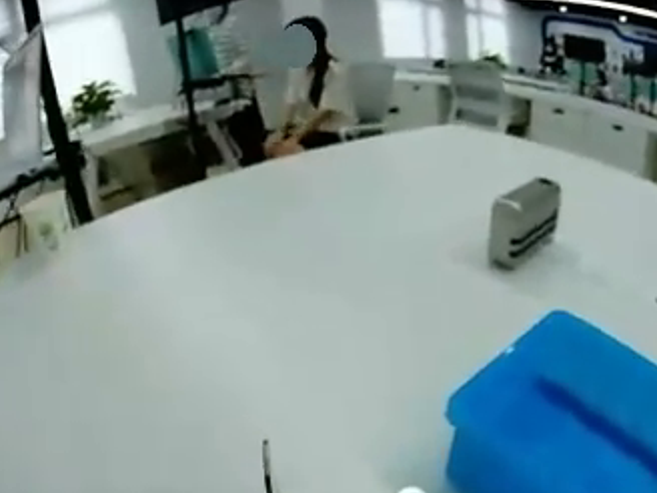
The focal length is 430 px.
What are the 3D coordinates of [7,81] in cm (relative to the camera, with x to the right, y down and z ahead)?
(-62.9, -38.5, 64.2)

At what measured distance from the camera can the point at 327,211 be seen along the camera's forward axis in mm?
529

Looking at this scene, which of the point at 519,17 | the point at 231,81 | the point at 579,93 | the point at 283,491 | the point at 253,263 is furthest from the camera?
the point at 519,17

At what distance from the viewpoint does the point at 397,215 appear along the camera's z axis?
50.6cm

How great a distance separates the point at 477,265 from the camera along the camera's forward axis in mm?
388

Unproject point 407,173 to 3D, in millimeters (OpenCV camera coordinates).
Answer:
(127, -120, 669)

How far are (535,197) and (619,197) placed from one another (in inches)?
14.47

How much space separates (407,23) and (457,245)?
5.575 metres

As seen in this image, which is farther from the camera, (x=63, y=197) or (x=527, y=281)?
(x=63, y=197)

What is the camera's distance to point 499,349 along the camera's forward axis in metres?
0.279

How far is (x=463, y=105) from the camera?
8.949ft

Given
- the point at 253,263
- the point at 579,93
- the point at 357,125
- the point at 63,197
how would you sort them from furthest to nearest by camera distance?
the point at 579,93 > the point at 357,125 > the point at 63,197 > the point at 253,263

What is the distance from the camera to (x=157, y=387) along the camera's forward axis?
0.857 ft

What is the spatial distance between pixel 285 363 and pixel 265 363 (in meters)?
0.014

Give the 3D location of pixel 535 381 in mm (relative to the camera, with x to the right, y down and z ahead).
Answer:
(133, 78, 236)

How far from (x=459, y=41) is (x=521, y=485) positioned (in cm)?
663.6

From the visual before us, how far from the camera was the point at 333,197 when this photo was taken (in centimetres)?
57.8

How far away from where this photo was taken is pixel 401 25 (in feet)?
16.315

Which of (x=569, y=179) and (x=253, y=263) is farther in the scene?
(x=569, y=179)

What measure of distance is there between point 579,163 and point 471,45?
6.014 m

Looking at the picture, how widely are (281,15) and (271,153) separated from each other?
9.880 feet

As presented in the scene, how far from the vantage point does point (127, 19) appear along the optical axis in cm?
344.0
